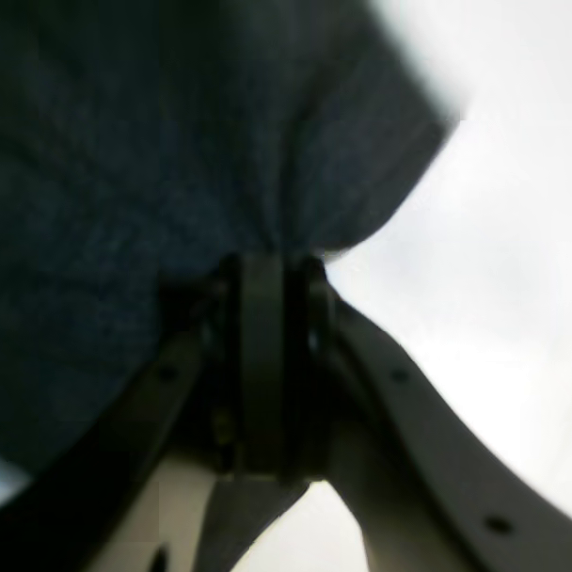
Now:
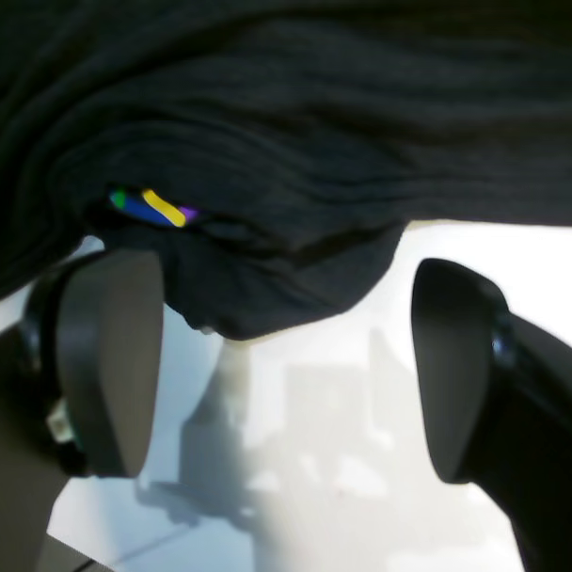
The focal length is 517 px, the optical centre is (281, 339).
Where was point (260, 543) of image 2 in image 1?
out of view
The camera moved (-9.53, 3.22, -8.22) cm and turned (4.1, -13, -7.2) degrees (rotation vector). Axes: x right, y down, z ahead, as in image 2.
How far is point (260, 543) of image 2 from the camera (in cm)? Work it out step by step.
Match in image 1: out of view, so can't triangulate
Depth: about 27.1 cm
